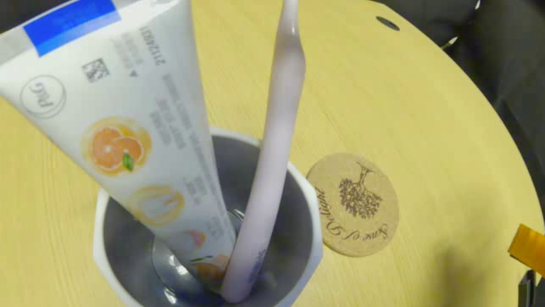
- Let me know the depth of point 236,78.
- Around 0.25 m.
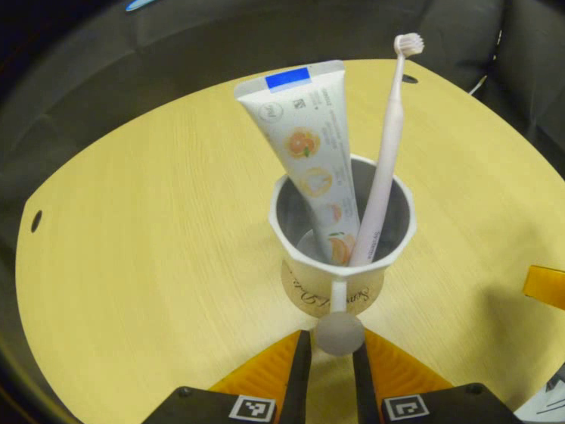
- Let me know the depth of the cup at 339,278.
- Around 0.11 m.
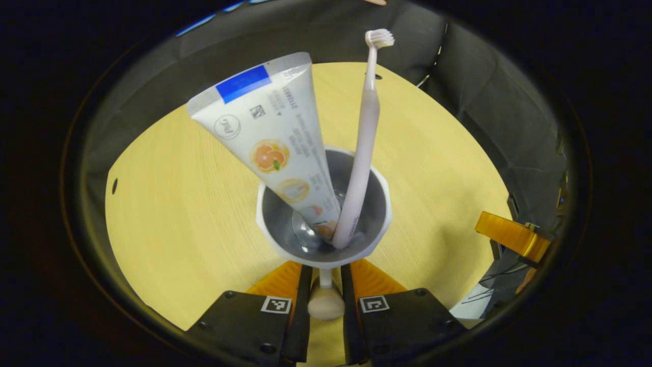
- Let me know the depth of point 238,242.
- Around 0.17 m.
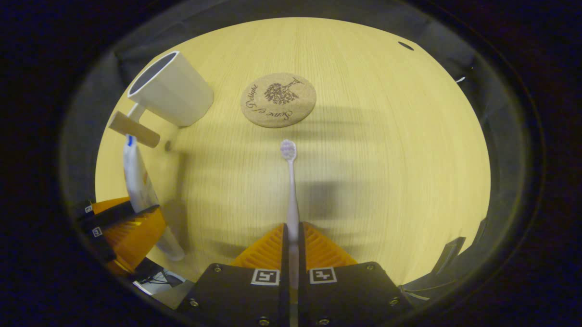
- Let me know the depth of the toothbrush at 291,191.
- Around 0.16 m.
